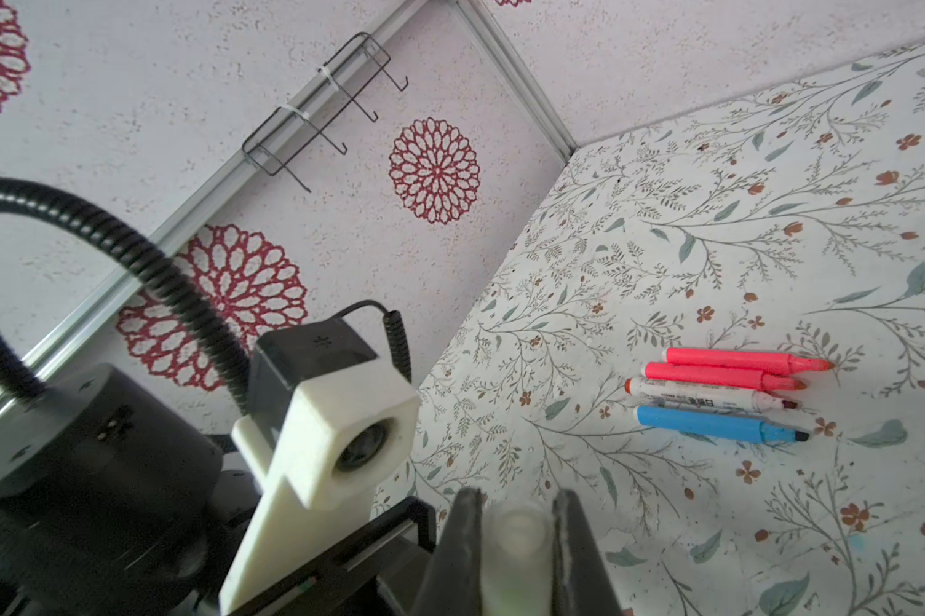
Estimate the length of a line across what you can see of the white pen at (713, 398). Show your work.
Actual size ≈ 12.6 cm
Edge pixels: (625, 389), (797, 407)
Size in the image = √((797 − 625)² + (407 − 389)²) = 173 px
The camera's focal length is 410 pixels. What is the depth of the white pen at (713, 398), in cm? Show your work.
Distance from the camera = focal length × actual size ÷ size in the image = 410 × 12.6 ÷ 173 = 29.9 cm
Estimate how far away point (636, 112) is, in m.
0.71
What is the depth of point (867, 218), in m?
0.33
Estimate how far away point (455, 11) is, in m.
0.73
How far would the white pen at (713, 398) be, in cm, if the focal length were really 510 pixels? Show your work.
Distance from the camera = focal length × actual size ÷ size in the image = 510 × 12.6 ÷ 173 = 37.1 cm
